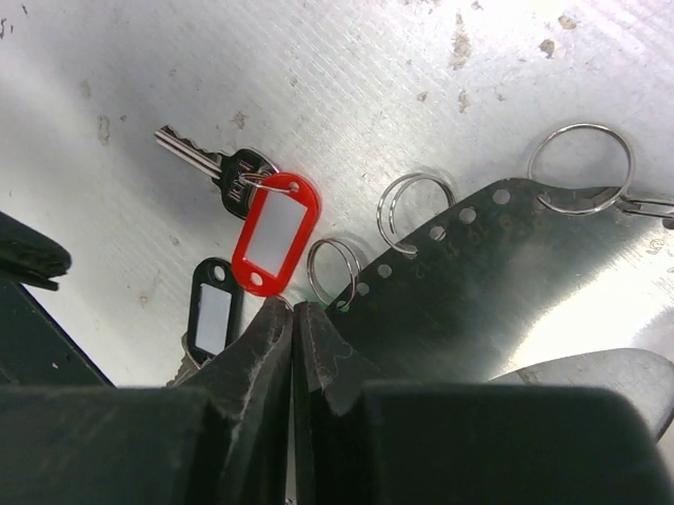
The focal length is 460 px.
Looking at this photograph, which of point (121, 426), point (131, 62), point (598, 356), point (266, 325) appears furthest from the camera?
point (131, 62)

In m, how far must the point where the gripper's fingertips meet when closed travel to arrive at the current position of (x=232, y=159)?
0.054

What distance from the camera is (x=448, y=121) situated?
12.9 centimetres

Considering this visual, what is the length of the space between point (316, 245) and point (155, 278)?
0.077m

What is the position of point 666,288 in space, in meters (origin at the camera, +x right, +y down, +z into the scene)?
(0.084, 0.009, 0.123)

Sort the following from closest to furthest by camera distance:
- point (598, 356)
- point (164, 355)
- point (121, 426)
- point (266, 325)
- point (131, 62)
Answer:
1. point (121, 426)
2. point (266, 325)
3. point (598, 356)
4. point (131, 62)
5. point (164, 355)

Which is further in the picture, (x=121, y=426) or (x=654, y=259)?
(x=654, y=259)

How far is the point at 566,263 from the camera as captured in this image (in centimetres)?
13.0

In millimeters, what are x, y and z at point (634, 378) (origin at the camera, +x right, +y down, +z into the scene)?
(82, 35, 133)

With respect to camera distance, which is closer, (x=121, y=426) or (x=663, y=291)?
(x=121, y=426)

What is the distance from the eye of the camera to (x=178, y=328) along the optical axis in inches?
7.52

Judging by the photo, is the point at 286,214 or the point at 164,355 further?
the point at 164,355

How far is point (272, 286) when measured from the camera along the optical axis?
0.539 ft

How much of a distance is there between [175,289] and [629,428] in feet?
0.572

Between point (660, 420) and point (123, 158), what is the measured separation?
19.7 cm

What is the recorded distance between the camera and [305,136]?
14.4cm

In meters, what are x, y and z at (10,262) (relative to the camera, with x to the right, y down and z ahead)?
(-0.065, 0.002, 0.086)

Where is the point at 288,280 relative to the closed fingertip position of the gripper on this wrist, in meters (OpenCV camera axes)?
(-0.003, -0.008, 0.013)

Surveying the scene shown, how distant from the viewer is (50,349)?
0.756ft

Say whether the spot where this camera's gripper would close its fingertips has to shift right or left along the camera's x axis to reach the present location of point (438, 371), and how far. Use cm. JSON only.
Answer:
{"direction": "right", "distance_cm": 4.8}

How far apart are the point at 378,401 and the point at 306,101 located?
121 millimetres

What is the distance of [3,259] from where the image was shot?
8.5cm

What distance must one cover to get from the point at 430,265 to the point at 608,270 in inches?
1.83

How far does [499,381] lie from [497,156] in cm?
7.0

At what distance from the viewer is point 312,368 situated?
8.8cm

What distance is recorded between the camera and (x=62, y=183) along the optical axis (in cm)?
18.9

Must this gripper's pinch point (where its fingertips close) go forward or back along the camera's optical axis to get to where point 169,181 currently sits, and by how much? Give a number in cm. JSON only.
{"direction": "forward", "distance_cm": 2.0}
